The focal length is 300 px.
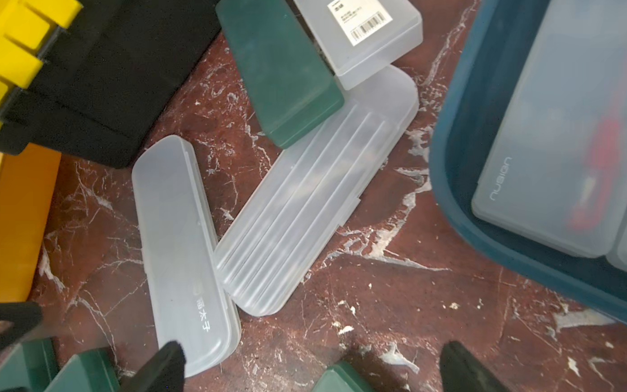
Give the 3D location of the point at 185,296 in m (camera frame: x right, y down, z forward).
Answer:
(-0.113, 0.082, 0.267)

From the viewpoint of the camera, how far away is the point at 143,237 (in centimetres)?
30.5

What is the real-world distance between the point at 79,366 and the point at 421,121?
36.9 cm

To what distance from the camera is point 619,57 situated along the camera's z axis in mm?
181

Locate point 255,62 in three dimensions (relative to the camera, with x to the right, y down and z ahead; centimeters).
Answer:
(-5.4, -11.5, 27.3)

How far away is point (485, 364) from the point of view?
0.20m

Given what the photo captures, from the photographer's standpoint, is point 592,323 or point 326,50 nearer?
point 592,323

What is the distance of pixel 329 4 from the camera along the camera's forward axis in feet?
0.84

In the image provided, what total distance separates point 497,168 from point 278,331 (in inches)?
7.71

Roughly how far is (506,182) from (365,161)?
0.10m

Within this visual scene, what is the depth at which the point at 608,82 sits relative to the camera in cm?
18.1

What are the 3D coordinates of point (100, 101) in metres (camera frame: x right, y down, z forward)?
(-0.213, -0.089, 0.296)

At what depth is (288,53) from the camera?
25.8cm

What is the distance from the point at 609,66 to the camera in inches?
7.18

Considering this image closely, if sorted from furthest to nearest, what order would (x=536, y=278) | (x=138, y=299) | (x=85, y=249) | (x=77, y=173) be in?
(x=77, y=173), (x=85, y=249), (x=138, y=299), (x=536, y=278)

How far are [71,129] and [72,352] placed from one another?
0.22 metres

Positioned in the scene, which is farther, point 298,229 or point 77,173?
point 77,173

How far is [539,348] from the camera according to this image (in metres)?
0.19

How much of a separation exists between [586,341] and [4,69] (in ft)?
1.41

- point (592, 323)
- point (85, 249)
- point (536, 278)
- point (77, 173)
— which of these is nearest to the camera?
point (536, 278)

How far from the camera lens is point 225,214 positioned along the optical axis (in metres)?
0.30

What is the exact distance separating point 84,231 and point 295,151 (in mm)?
290
